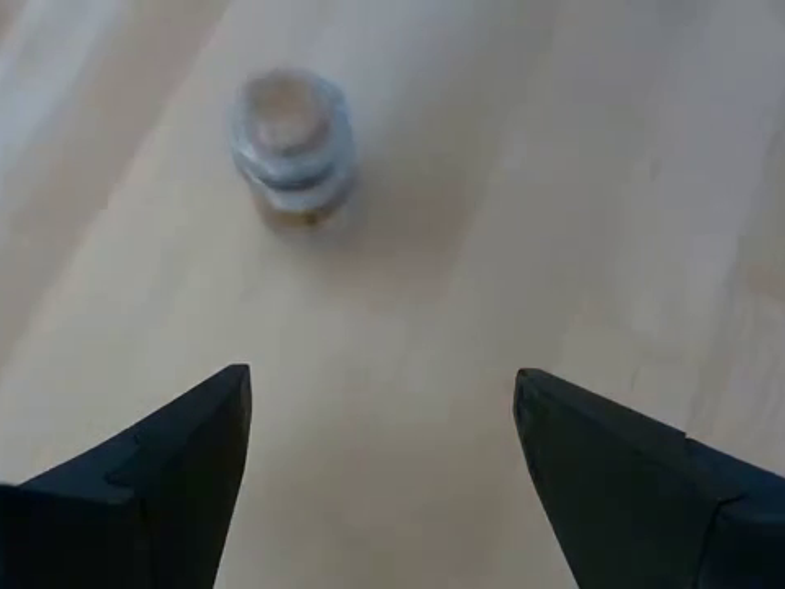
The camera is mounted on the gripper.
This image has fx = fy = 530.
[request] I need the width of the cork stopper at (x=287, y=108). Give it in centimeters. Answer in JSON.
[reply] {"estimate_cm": 2.5}
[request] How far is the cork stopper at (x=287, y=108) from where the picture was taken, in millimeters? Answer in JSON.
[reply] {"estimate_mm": 157}
